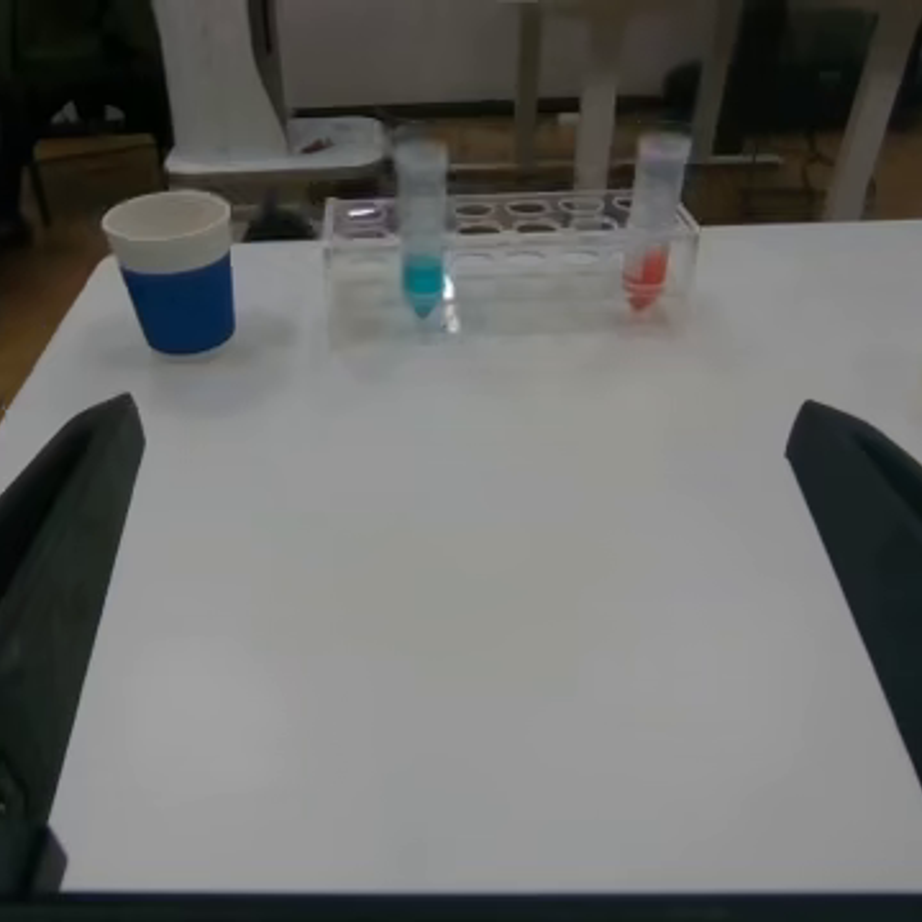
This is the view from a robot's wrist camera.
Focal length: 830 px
If I'm facing the camera, should I look to my right or left of the blue-liquid tube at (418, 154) to find the cup?
A: right B: left
-> A
Of the blue-liquid tube or the cup, which one would someone be wrong to call the one on the left in this photo?
A: the blue-liquid tube B: the cup
-> A
